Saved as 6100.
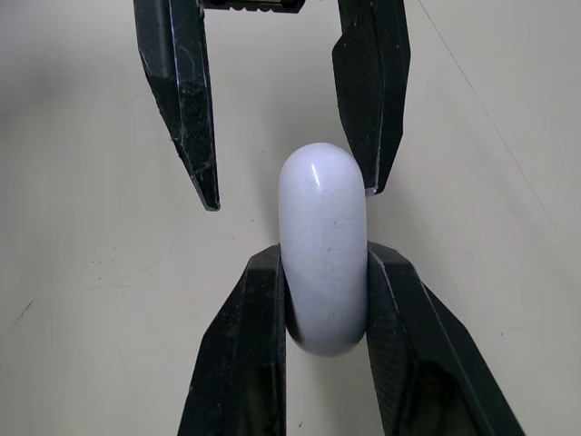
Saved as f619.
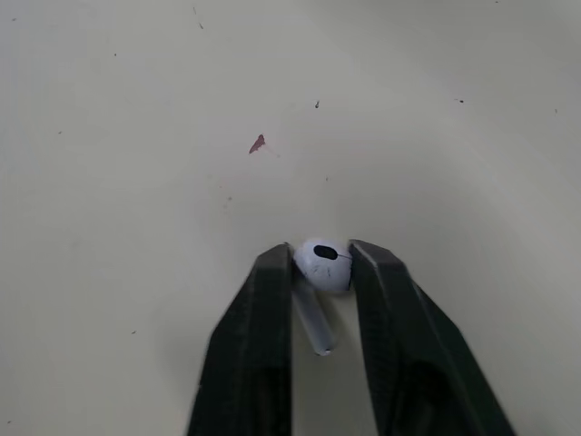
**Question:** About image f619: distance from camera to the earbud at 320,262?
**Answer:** Approx. 3.7 inches.

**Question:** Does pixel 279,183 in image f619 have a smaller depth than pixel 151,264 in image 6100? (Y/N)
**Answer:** Y.

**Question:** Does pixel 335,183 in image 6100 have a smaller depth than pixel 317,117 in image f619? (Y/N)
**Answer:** Y.

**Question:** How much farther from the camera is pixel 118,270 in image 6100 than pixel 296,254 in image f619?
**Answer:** 4.3 inches.

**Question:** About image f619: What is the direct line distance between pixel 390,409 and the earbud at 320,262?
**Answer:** Approx. 1.5 inches.

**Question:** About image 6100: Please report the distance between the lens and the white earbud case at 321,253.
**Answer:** Approx. 2.9 inches.

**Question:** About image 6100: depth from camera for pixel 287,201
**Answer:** Approx. 3.1 inches.

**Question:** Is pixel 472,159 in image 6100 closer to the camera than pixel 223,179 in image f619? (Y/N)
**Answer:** N.

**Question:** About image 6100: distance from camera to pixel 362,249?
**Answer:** Approx. 3.1 inches.

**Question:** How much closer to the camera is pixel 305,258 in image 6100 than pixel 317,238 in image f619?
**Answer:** 1.0 inches.

